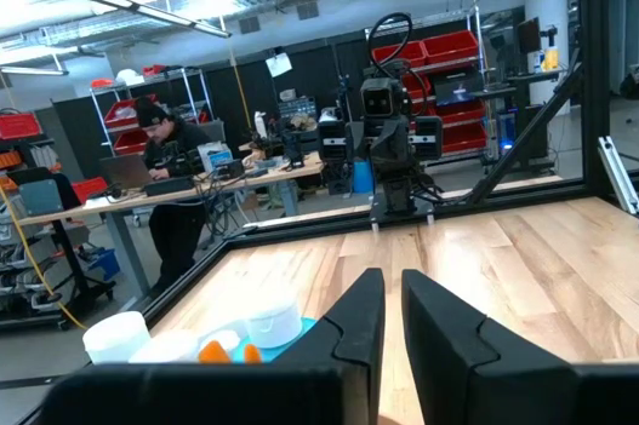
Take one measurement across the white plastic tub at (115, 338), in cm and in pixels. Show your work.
True size: about 3.1 cm
Opposite edges: (86, 351), (146, 329)
Size in the image = sqrt((146 - 86)^2 + (351 - 329)^2) = 64 px
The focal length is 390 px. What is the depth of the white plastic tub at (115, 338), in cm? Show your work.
Depth = focal length * true size / size in the image = 390 * 3.1 / 64 = 18.9 cm
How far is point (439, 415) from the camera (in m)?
0.074
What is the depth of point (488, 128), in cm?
403.8
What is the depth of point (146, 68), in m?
4.445
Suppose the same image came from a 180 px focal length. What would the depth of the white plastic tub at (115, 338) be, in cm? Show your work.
Depth = focal length * true size / size in the image = 180 * 3.1 / 64 = 8.7 cm
